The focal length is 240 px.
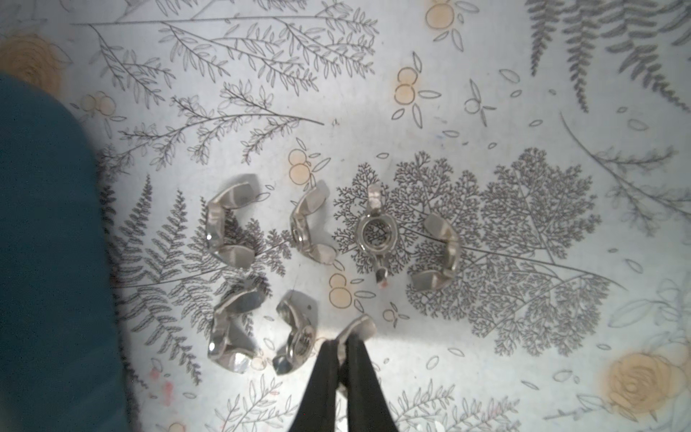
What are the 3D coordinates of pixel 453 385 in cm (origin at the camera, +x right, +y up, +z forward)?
(5.3, -7.6, 11.6)

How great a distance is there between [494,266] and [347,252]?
69mm

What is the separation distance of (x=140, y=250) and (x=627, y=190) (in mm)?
235

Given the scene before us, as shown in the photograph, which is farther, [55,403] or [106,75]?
[106,75]

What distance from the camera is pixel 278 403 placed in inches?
4.80

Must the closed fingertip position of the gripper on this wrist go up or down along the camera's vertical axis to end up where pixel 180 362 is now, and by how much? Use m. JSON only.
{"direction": "down", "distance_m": 0.020}

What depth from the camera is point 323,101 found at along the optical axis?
11.7 centimetres

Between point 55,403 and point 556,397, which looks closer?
point 55,403

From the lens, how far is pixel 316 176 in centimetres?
11.8

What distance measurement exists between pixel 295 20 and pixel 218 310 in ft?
0.43

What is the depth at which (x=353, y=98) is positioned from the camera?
0.12 m

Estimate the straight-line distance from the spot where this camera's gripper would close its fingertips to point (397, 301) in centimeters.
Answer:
3.6

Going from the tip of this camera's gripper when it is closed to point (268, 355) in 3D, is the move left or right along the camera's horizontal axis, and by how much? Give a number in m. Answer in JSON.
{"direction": "left", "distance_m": 0.038}

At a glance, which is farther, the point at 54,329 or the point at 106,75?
the point at 106,75

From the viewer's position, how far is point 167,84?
12.1 centimetres

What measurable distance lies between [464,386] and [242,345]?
0.11m

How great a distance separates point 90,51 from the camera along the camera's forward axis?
0.403 ft

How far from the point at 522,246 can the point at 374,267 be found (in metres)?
0.07

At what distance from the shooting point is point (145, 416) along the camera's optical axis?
127 millimetres

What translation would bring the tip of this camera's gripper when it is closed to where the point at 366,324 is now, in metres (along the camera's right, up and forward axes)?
(0.011, 0.002, 0.022)

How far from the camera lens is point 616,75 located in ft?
0.36

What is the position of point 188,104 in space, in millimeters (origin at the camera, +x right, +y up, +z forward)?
(-76, 52, 121)

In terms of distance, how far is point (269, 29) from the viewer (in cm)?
11.7

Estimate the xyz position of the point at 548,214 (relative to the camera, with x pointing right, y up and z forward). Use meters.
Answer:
(0.095, 0.001, 0.112)

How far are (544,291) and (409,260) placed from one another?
0.06 meters
